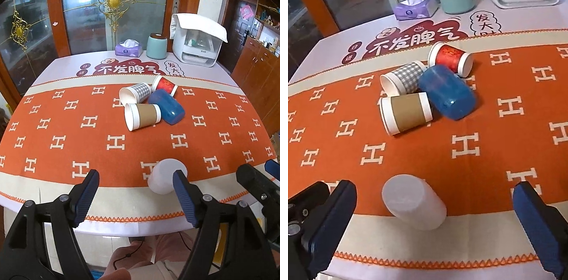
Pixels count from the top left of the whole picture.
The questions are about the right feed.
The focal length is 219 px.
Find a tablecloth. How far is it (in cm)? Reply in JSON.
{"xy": [532, 139], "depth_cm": 34.3}
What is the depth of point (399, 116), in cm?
37.6
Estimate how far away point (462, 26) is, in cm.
61.3
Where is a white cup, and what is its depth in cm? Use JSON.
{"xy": [414, 202], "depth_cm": 23.5}
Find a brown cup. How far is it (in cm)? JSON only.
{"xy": [405, 113], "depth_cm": 37.8}
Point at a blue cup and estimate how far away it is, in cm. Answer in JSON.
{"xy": [447, 92], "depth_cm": 37.8}
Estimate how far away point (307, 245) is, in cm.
6.6
